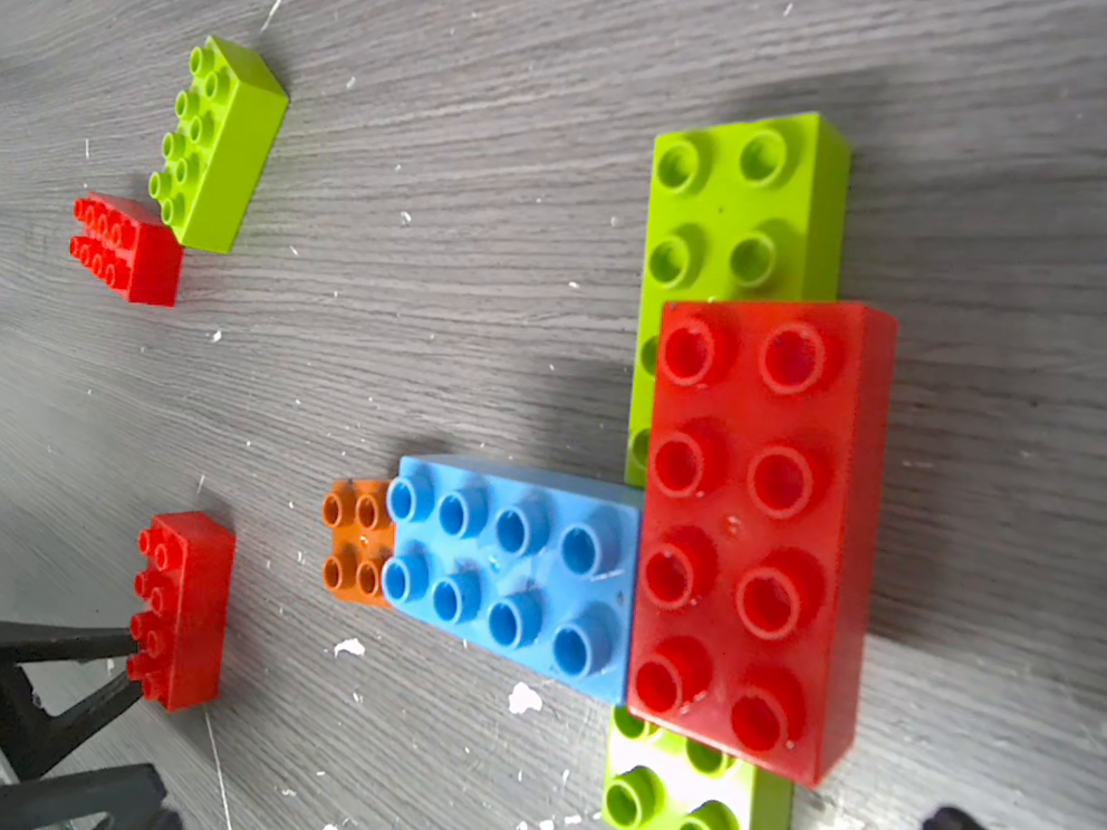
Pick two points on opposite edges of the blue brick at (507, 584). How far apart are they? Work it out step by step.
Actual size ≈ 3.3 cm
Edges: (495, 653), (527, 471)
Size in pixels = √((527 − 495)² + (653 − 471)²) = 185 px
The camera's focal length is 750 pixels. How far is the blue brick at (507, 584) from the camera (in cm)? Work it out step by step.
Depth = focal length × actual size / size in pixels = 750 × 3.3 / 185 = 13.4 cm
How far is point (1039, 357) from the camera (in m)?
0.12
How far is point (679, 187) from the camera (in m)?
0.14
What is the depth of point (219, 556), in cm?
29.3
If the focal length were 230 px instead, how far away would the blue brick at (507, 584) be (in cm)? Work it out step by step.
Depth = focal length × actual size / size in pixels = 230 × 3.3 / 185 = 4.1 cm
